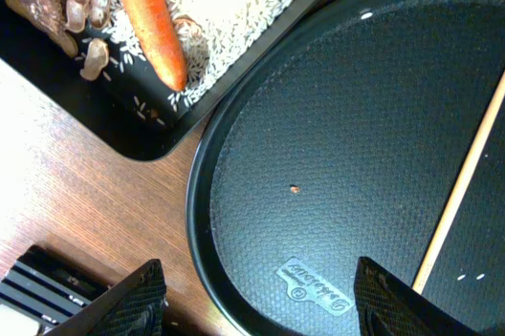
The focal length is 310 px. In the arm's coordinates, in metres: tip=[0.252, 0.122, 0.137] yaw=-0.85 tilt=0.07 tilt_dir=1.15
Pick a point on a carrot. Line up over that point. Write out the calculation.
Carrot: pixel (151, 35)
Spot straight below the gripper: (266, 134)
Offset right in the picture ≈ -0.070 m
Offset up in the picture ≈ 0.068 m
Picture right, in the arm's axes = (cos(yaw), sin(yaw)) = (cos(-0.85), sin(-0.85)) = (0.660, -0.751)
Picture up, in the arm's axes = (-sin(yaw), cos(yaw)) = (0.751, 0.660)
Move = offset right × picture right + offset up × picture up = -0.070 × (0.660, -0.751) + 0.068 × (0.751, 0.660) = (0.005, 0.097) m
Goal = tip + move = (0.252, 0.122) + (0.005, 0.097) = (0.257, 0.219) m
Distance to move = √(0.005² + 0.097²) = 0.097 m
Lined up already (within 0.02 m)? 0.097 ≥ 0.02, so no
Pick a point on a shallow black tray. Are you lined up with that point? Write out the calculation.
Shallow black tray: pixel (137, 136)
Spot straight below the gripper: (266, 134)
Offset right in the picture ≈ -0.091 m
Offset up in the picture ≈ 0.000 m
Picture right, in the arm's axes = (cos(yaw), sin(yaw)) = (cos(-0.85), sin(-0.85)) = (0.660, -0.751)
Picture up, in the arm's axes = (-sin(yaw), cos(yaw)) = (0.751, 0.660)
Move = offset right × picture right + offset up × picture up = -0.091 × (0.660, -0.751) + 0.000 × (0.751, 0.660) = (-0.060, 0.068) m
Goal = tip + move = (0.252, 0.122) + (-0.060, 0.068) = (0.192, 0.190) m
Distance to move = √((-0.060)² + 0.068²) = 0.091 m
Lined up (within 0.02 m)? 0.091 ≥ 0.02, so no
